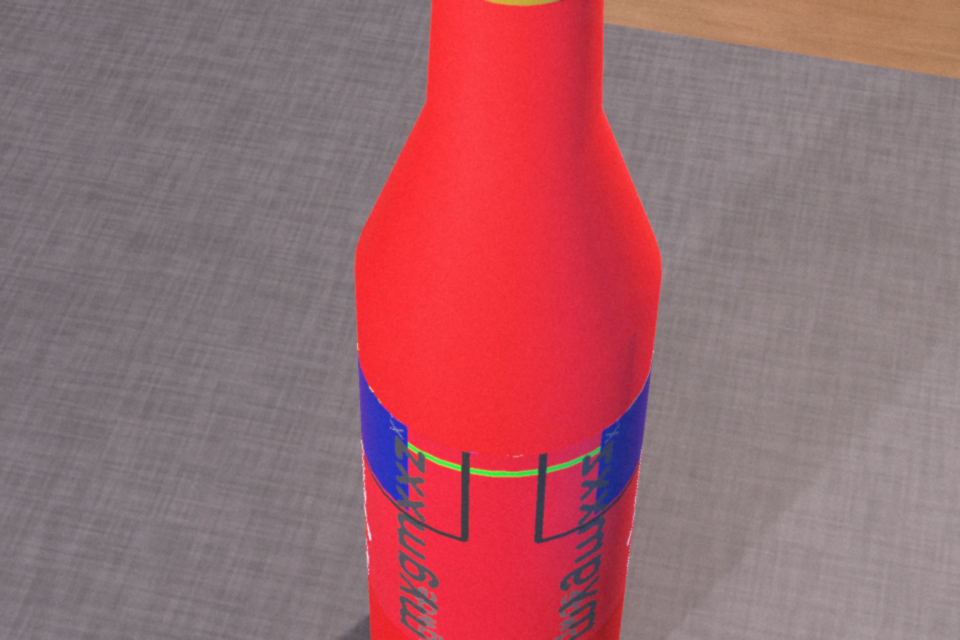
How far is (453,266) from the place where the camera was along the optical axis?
1.221 feet

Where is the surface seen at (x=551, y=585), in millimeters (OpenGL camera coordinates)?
(15, -56, -433)

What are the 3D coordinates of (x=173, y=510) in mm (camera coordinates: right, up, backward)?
(-79, -49, -530)

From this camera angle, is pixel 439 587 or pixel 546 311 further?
pixel 439 587

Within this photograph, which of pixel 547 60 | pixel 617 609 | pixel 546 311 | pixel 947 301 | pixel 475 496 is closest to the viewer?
pixel 547 60

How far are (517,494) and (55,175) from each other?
258 millimetres

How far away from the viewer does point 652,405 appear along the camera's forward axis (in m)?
0.56

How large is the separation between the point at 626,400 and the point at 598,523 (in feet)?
0.12

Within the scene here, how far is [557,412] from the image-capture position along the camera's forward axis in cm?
39.0

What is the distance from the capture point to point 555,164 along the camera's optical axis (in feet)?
1.19

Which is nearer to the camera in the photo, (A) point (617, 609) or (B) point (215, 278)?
(A) point (617, 609)

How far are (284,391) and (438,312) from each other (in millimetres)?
187

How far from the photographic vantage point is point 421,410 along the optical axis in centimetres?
39.5

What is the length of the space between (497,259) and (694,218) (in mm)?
244

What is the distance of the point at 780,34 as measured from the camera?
80.12 inches

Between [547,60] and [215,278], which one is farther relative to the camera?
[215,278]

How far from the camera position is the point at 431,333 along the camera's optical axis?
38.0 centimetres

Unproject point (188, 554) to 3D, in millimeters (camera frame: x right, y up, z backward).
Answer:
(-74, -60, -521)

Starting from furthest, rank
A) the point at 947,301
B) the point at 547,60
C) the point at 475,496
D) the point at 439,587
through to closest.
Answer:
the point at 947,301
the point at 439,587
the point at 475,496
the point at 547,60

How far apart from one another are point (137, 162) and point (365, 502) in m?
0.20

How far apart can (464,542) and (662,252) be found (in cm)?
19.5

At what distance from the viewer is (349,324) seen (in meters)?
0.57

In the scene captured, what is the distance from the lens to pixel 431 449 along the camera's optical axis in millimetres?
402
